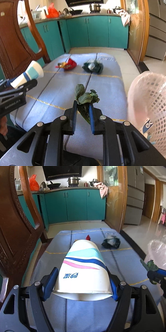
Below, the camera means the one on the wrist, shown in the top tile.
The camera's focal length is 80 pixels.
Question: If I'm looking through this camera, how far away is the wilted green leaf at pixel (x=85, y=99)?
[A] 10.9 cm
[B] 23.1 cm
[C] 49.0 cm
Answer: A

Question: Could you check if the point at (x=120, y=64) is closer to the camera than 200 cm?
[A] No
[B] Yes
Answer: B

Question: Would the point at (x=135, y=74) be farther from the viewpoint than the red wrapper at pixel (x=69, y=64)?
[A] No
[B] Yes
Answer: B

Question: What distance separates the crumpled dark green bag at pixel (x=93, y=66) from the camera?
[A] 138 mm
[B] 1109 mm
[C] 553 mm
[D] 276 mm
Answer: D

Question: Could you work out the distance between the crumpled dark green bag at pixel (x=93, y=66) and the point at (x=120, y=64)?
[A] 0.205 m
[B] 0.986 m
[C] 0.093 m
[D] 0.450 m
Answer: B

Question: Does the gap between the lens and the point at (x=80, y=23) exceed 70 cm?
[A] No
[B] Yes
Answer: B

